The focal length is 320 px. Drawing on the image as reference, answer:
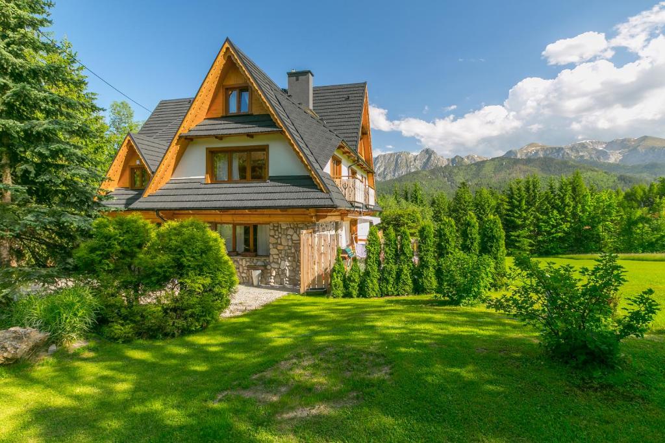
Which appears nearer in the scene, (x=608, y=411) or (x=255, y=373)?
(x=608, y=411)

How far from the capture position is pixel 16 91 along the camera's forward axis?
333 inches

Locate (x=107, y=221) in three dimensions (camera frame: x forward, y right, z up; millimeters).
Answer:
(7684, -5392, 0)

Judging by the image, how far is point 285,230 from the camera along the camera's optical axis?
550 inches

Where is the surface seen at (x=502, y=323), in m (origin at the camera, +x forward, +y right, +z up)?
(7.27, 3.87, -2.31)

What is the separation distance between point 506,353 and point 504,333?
1.28 m

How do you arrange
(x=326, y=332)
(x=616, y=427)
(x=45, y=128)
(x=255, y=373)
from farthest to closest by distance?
(x=45, y=128) → (x=326, y=332) → (x=255, y=373) → (x=616, y=427)

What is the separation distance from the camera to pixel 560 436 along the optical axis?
3.38 meters

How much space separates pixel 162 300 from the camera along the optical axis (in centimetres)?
752

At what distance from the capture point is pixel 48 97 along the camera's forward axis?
8977mm

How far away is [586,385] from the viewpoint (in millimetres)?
4195

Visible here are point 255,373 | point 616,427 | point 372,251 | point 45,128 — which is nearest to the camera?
point 616,427

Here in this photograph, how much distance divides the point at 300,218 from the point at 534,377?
399 inches

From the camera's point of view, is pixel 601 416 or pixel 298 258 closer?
pixel 601 416

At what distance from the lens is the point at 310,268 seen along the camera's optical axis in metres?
12.9

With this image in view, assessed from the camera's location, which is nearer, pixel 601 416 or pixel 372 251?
pixel 601 416

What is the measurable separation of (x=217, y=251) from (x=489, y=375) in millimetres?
6578

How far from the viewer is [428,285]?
12578mm

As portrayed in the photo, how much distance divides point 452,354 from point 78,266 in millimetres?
8715

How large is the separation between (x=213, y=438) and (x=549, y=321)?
16.0 ft

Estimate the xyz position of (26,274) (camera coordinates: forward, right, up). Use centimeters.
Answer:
(782, -745, -130)

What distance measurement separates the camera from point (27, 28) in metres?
9.24

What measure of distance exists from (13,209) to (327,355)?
9.12 metres
